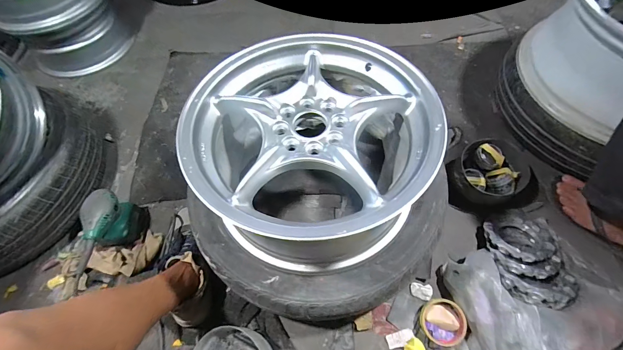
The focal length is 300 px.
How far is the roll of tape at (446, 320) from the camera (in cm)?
59.8
